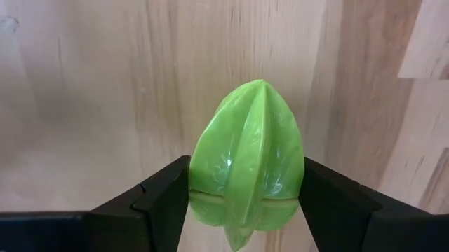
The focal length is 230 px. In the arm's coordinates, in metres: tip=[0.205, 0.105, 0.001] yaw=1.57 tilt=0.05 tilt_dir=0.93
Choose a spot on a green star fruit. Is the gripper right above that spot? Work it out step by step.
Green star fruit: pixel (247, 160)
Where the gripper would land: (247, 167)
Error right in the image ≈ -0.003 m
Error up in the image ≈ 0.015 m
Image right, in the arm's axes = (cos(yaw), sin(yaw)) = (cos(1.57), sin(1.57)) = (0.001, 1.000)
Image up, in the arm's axes = (-sin(yaw), cos(yaw)) = (-1.000, 0.001)
Move = error right × image right + error up × image up = -0.003 × (0.001, 1.000) + 0.015 × (-1.000, 0.001) = (-0.015, -0.003) m
Goal = tip + move = (0.205, 0.105) + (-0.015, -0.003) = (0.190, 0.102) m
Length of the move = √((-0.015)² + (-0.003)²) = 0.015 m
Lined up (within 0.02 m)? 0.015 < 0.02, so yes
